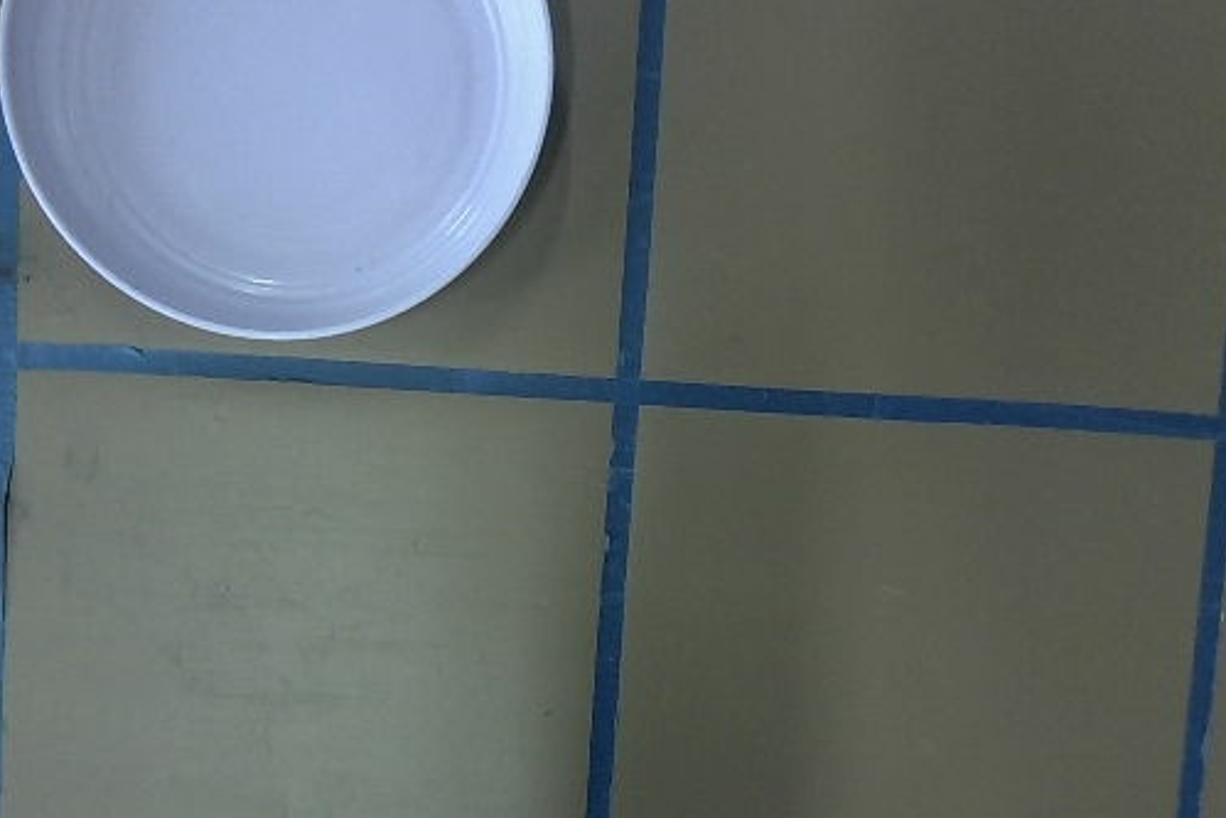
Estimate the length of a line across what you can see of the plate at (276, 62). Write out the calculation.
Actual size ~ 19.5 cm
Edge pixels: (1, 97), (549, 97)
Apparent size = 549 - 1 = 548 px
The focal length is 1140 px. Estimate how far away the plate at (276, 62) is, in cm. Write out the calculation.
Distance = focal length * actual size / apparent size = 1140 * 19.5 / 548 = 40.6 cm
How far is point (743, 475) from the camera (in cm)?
44.5
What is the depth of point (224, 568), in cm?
44.2
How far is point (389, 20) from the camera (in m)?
0.427
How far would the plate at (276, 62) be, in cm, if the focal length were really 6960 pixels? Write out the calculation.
Distance = focal length * actual size / apparent size = 6960 * 19.5 / 548 = 247.7 cm
